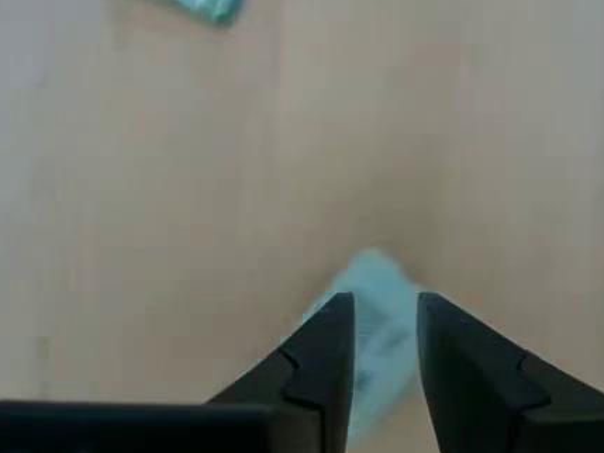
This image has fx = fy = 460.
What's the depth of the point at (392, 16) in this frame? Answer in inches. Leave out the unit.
5.1

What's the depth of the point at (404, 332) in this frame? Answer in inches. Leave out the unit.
4.9

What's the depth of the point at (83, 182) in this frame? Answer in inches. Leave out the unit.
5.4

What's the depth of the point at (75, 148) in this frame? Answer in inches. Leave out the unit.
5.5

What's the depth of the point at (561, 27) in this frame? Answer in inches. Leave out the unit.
4.9

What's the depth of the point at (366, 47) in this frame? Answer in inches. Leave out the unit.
5.1

